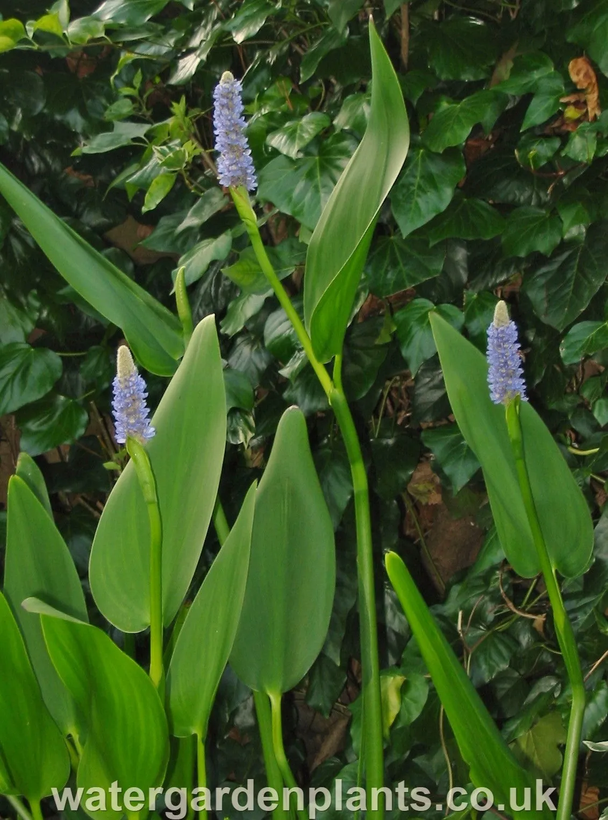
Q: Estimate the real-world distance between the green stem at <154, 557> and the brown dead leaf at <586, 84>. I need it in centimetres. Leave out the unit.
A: 62.7
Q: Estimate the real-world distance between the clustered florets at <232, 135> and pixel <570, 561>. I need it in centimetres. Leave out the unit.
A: 38.6
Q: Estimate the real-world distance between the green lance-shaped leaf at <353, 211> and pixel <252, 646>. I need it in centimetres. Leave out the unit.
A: 33.4
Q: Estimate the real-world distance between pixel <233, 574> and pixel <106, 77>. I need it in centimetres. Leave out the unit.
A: 85.3
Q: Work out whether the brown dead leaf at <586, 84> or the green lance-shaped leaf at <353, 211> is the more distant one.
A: brown dead leaf
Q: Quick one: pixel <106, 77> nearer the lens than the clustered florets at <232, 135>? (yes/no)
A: No
